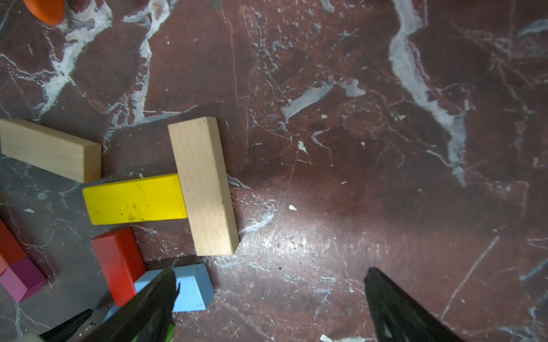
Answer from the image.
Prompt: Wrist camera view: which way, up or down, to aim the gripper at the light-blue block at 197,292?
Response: down

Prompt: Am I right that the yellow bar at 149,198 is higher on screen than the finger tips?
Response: yep

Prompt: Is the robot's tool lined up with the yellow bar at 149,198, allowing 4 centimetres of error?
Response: nope

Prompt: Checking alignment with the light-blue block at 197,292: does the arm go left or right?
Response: left

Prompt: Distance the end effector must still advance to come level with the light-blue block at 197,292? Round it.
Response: 3 centimetres

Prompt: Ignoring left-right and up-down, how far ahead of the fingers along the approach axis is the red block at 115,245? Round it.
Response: 5 centimetres

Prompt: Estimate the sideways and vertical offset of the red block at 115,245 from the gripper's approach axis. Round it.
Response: 13 centimetres left / 4 centimetres down

